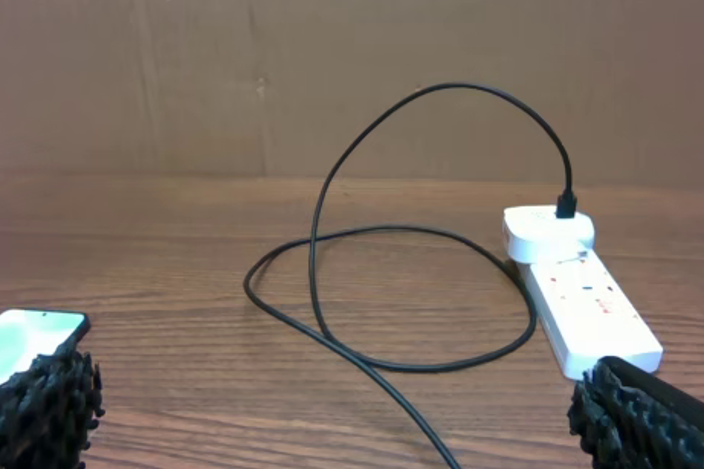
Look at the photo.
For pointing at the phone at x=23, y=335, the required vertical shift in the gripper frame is down.
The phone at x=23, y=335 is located 369 mm from the end effector's fingertips.
